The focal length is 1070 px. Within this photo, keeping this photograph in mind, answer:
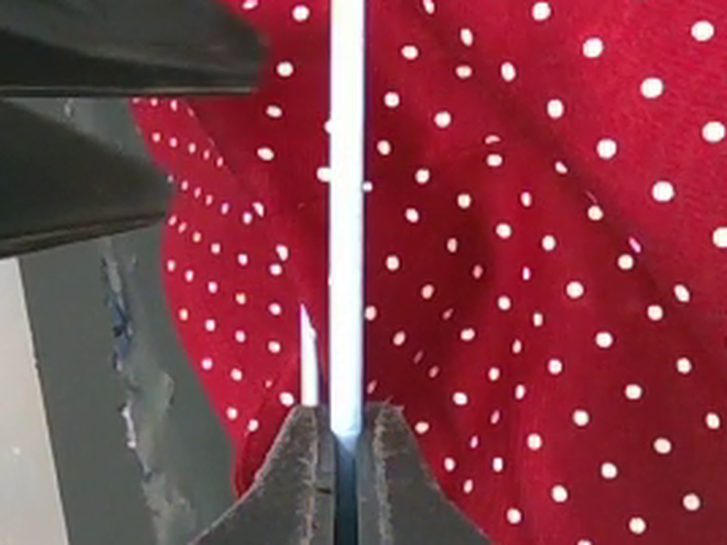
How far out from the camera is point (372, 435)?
0.13 meters

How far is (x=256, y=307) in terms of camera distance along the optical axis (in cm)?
30.1

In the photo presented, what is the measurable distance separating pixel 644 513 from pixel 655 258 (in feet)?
0.19

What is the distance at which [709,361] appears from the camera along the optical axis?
0.685 ft

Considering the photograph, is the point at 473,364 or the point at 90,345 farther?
the point at 90,345

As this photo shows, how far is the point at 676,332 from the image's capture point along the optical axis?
0.698ft

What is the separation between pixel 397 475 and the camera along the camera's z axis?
114 mm

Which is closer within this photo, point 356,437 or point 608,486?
point 356,437

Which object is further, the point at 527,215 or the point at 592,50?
the point at 527,215

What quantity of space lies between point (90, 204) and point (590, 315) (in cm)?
10.3

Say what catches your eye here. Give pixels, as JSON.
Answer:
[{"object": "thin light-blue wire hanger", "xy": [351, 42]}]

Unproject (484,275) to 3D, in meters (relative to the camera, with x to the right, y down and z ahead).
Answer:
(0.028, 0.001, 0.244)

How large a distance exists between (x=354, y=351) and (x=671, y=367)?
0.10 metres

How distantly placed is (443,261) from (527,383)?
33 millimetres

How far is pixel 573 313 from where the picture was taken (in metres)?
0.22

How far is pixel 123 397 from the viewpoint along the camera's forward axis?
37.1 cm

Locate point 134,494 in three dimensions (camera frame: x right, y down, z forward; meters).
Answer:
(-0.079, 0.077, 0.366)

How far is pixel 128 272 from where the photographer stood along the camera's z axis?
0.37 meters
